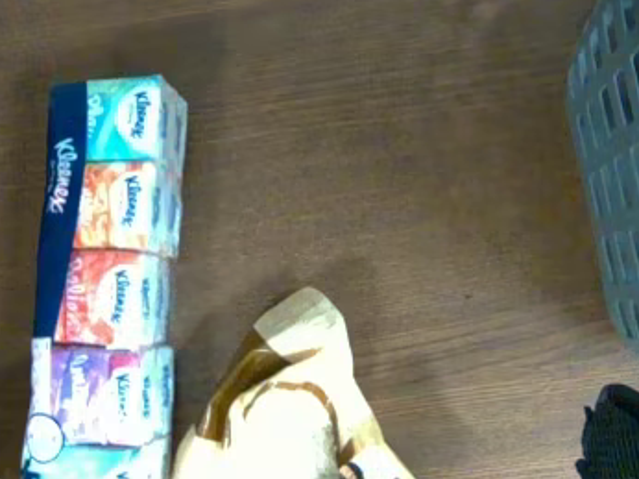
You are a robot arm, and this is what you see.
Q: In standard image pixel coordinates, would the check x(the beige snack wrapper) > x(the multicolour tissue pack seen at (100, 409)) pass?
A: yes
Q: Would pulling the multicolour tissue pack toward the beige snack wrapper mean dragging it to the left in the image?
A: no
